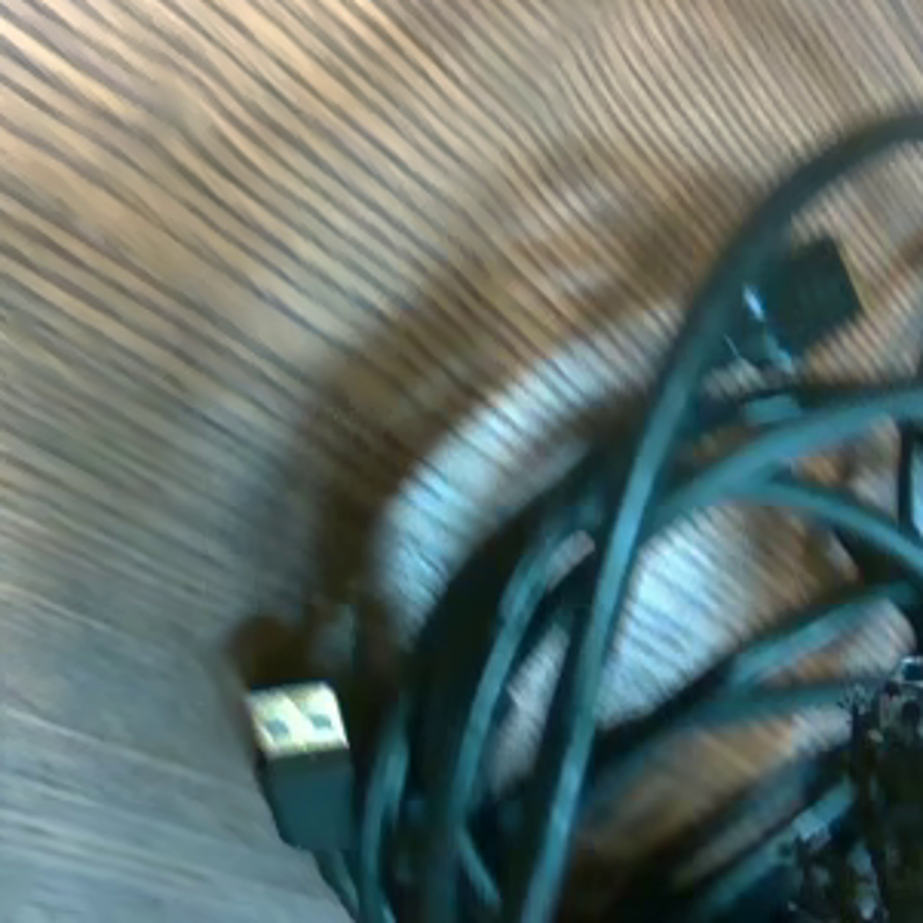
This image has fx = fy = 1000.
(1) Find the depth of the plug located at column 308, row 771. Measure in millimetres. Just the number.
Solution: 135
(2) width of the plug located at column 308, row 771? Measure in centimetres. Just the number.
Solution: 1.3
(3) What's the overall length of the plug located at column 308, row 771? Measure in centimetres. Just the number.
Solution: 2.4
